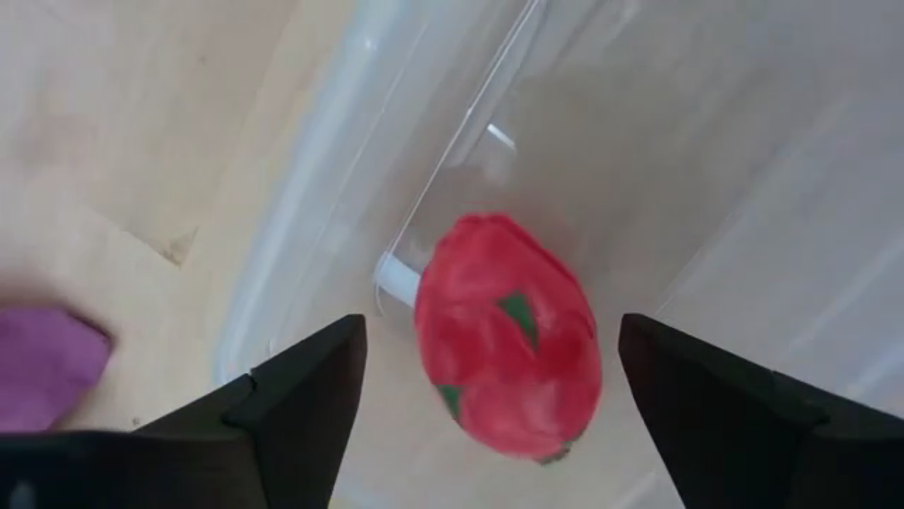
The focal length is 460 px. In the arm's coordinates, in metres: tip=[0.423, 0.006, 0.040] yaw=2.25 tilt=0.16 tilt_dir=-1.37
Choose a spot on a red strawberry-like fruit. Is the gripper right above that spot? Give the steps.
Red strawberry-like fruit: pixel (509, 340)
Going straight down, the gripper lands at: (498, 339)
Offset right in the image: about 0.003 m
Offset up in the image: about 0.002 m
Image right, in the arm's axes = (cos(yaw), sin(yaw)) = (cos(2.25), sin(2.25)) = (-0.628, 0.778)
Image up, in the arm's axes = (-sin(yaw), cos(yaw)) = (-0.778, -0.628)
Move = offset right * image right + offset up * image up = 0.003 * (-0.628, 0.778) + 0.002 * (-0.778, -0.628) = (-0.003, 0.001) m
New position = tip + move = (0.423, 0.006) + (-0.003, 0.001) = (0.420, 0.007) m
Length of the move = sqrt((-0.003)^2 + 0.001^2) = 0.003 m
Lined up (within 0.02 m)? 0.003 < 0.02, so yes
